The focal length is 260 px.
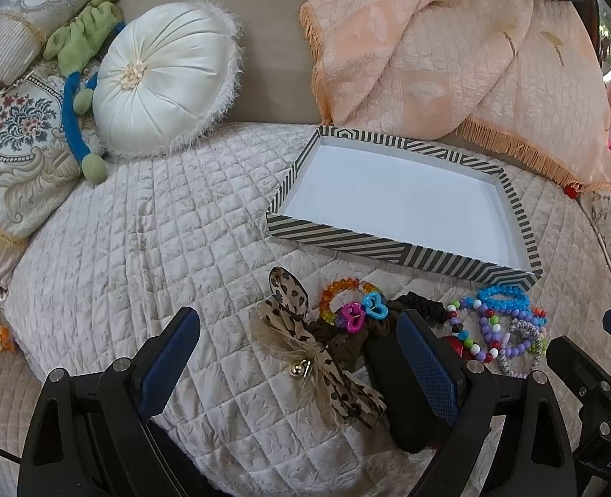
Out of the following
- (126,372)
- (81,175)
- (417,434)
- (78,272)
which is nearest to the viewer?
(126,372)

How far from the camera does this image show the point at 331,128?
402 millimetres

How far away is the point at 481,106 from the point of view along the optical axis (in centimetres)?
35.6

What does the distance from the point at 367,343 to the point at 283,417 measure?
0.090 m

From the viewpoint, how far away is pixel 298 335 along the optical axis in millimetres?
197

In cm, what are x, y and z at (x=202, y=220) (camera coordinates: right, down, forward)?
(-13.5, -3.6, 32.3)

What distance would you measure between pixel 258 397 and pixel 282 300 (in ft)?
0.278

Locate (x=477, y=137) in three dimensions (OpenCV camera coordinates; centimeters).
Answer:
(34.2, -21.7, 40.2)

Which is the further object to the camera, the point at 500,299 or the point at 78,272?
the point at 78,272

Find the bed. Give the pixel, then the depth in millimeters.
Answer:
(131,255), 280 millimeters

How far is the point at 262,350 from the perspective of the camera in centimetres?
21.0

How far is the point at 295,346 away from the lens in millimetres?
198

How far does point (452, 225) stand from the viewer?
0.988 ft

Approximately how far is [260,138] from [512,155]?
53.8 cm

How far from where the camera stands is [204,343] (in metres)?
0.213

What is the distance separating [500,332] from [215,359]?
0.267m

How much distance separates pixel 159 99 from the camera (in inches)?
14.62

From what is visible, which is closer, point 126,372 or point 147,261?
point 126,372
